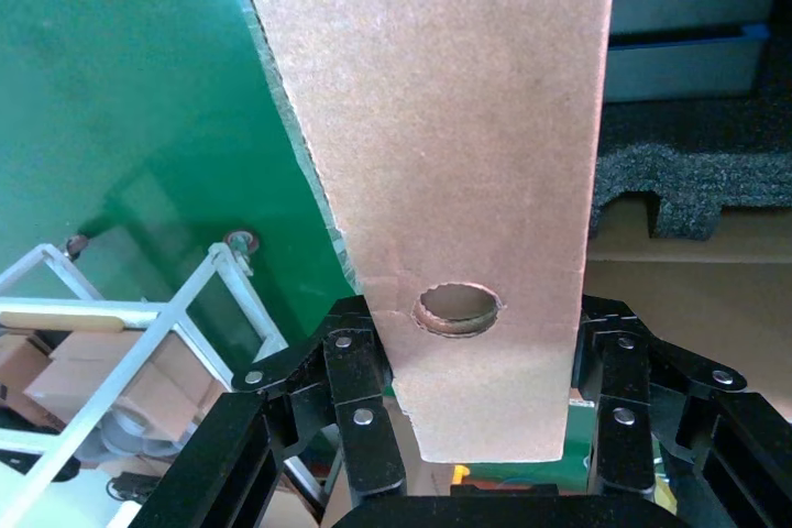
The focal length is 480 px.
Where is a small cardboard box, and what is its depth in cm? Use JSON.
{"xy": [9, 362], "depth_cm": 118.9}
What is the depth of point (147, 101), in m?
1.20
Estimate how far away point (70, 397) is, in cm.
105.4
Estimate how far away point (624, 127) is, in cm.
33.9
